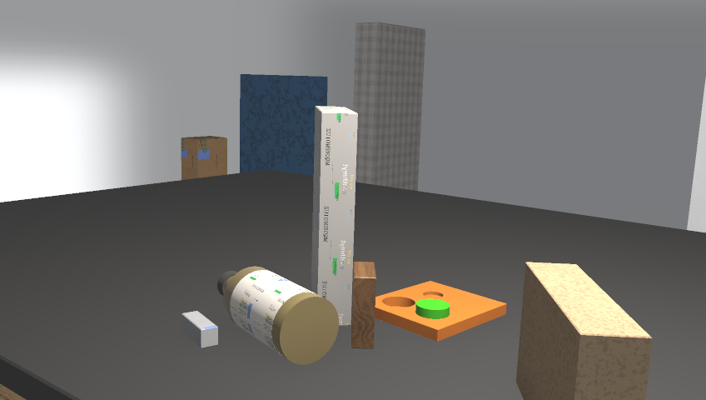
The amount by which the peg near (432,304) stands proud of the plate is 10 millimetres.
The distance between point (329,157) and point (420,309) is 191 millimetres.
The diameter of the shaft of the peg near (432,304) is 37 millimetres.
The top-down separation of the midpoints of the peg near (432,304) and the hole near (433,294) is 66 millimetres.
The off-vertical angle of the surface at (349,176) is 0 deg.
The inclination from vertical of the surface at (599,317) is 90 deg.
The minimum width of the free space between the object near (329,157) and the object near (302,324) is 26 millimetres.
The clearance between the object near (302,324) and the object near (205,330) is 21 millimetres.
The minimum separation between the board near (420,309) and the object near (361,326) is 25 millimetres.
